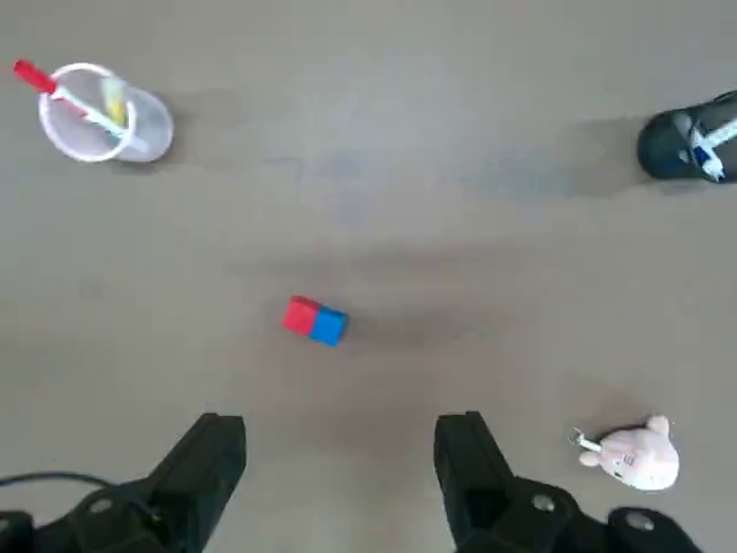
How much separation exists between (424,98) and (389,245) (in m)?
0.179

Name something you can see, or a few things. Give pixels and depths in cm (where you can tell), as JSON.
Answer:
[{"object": "small metal ring", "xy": [577, 438]}, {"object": "pink plush toy", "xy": [639, 457], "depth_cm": 55.6}, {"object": "blue magnetic block", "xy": [327, 327], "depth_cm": 54.0}, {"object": "red magnetic block", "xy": [301, 315], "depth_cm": 53.9}]

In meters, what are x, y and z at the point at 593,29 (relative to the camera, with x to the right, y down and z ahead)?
(0.256, -0.291, 0.510)

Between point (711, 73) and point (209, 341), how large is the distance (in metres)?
0.696

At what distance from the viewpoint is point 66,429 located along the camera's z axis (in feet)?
1.988

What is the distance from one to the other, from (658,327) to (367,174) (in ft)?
1.412

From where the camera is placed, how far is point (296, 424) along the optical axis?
0.607m

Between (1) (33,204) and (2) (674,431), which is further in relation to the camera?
(2) (674,431)

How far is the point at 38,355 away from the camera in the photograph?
58.3cm

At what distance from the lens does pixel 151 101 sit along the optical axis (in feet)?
1.580

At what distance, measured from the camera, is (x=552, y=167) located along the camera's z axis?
21.29 inches

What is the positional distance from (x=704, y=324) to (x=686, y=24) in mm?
369

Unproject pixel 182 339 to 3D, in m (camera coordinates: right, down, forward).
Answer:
(-0.248, 0.076, 0.580)

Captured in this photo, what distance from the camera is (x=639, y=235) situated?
22.00 inches

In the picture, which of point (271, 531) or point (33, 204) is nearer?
point (33, 204)

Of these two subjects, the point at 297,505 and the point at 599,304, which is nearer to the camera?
the point at 599,304

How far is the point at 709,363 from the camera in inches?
23.44

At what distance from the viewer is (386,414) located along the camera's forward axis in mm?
605
